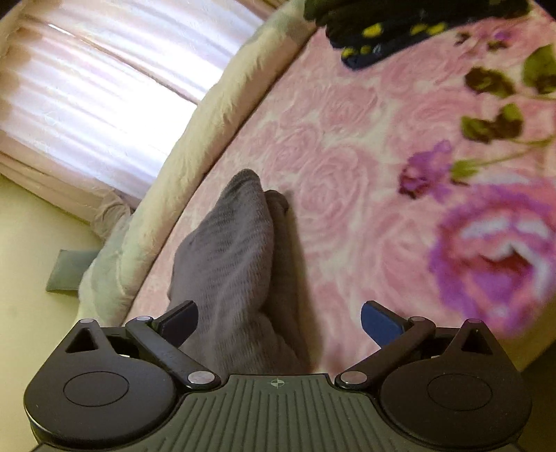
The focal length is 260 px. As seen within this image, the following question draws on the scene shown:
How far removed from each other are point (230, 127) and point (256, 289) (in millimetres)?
609

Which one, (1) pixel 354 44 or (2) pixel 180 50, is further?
(2) pixel 180 50

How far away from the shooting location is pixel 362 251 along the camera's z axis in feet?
0.655

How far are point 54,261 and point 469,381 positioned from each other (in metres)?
2.248

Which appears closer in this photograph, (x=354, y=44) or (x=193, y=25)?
(x=354, y=44)

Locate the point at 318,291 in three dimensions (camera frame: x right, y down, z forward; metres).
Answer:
(0.035, 0.042, 0.220)

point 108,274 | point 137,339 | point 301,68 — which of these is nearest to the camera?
point 137,339

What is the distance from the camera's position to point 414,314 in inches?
5.65

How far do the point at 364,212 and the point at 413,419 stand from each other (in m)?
0.190

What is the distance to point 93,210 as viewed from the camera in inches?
73.12

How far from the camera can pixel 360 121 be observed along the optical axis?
268 mm

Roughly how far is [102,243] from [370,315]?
2372mm

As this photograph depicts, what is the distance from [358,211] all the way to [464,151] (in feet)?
0.349

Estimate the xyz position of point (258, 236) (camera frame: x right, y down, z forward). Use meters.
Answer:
(-0.018, -0.005, 0.244)

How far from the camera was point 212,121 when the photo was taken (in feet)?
2.235

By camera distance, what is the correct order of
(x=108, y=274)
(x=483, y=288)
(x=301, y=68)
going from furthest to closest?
(x=108, y=274) → (x=301, y=68) → (x=483, y=288)

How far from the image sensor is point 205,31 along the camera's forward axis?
4.252ft

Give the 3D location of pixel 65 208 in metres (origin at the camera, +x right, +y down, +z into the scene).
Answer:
(-1.885, -0.299, 1.749)

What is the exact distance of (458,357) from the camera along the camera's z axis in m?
0.056

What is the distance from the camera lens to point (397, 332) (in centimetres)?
8.9

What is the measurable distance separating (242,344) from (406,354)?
0.430ft

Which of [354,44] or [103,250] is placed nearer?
[354,44]

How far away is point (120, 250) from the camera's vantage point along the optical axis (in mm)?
1104
